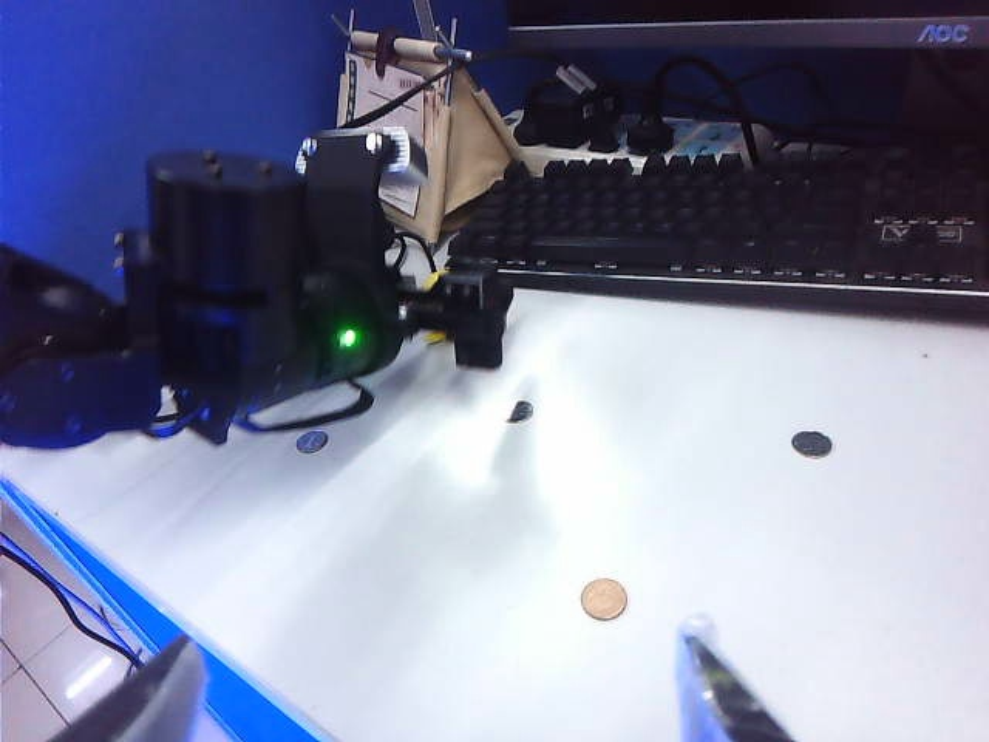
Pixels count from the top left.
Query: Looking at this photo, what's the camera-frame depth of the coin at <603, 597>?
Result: 314 millimetres
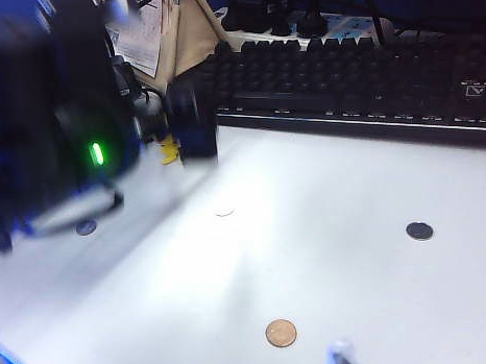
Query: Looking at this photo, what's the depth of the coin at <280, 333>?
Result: 318 millimetres
